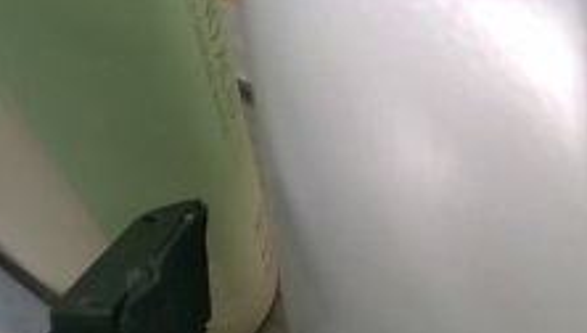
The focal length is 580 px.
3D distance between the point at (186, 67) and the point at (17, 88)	3cm
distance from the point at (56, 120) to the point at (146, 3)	3cm
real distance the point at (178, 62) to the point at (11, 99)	3cm
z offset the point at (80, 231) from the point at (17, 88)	2cm
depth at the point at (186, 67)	12cm
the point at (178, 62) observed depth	12cm
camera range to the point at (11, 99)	11cm
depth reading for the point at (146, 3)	11cm
